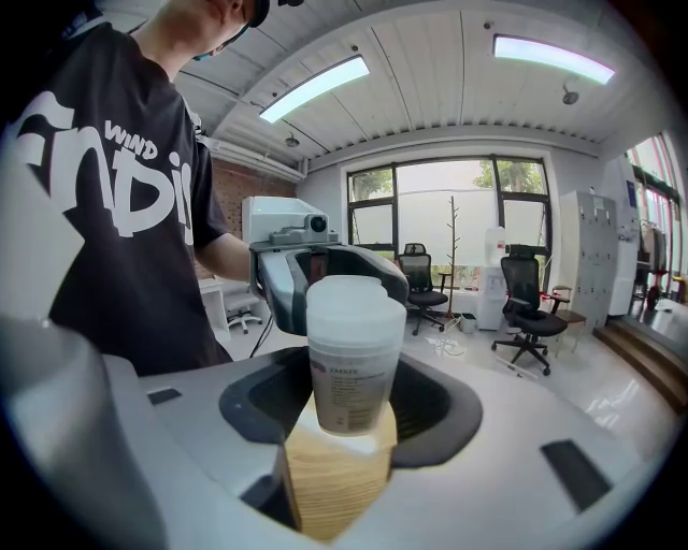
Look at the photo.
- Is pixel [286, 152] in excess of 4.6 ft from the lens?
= Yes
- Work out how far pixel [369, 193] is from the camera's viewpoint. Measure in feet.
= 10
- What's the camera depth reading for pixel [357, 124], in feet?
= 6
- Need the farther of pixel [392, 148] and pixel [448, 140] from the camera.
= pixel [392, 148]
